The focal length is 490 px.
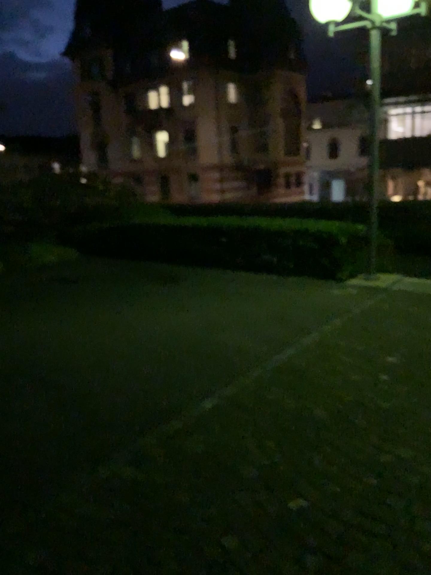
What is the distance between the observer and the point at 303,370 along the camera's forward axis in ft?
12.2

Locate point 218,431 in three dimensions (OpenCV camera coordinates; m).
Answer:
(0.02, 0.89, 2.90)

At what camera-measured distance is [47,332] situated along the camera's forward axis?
495 centimetres

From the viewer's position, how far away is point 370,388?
3375 millimetres

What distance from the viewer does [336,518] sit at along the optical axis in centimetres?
213

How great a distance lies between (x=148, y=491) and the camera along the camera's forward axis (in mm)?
2371

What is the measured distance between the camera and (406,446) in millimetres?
2646

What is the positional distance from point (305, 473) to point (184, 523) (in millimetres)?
678

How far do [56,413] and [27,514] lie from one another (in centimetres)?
100

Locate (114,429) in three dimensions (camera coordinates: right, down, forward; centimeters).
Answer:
(-61, 90, 297)

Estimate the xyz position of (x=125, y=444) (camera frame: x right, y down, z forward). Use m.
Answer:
(-0.51, 0.94, 2.80)

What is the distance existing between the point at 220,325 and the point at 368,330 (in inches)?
56.5

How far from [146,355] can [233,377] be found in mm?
925

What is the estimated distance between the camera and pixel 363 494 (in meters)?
2.29

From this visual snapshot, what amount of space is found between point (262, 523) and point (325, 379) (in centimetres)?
159

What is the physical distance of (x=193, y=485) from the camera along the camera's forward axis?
7.89 feet

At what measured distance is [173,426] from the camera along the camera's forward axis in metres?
2.97
